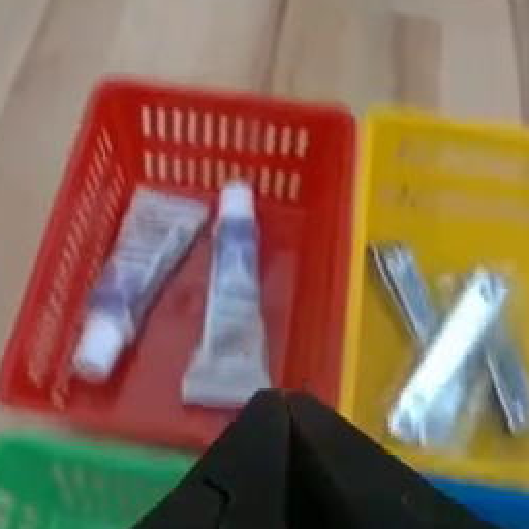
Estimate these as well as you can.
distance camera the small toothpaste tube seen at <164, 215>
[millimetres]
about 311 millimetres
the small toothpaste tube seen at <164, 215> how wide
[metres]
about 0.024 metres
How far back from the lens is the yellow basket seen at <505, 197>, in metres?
about 0.306 metres
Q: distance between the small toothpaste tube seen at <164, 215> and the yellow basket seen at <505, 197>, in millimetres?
about 157 millimetres
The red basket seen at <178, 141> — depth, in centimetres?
about 30.5 centimetres
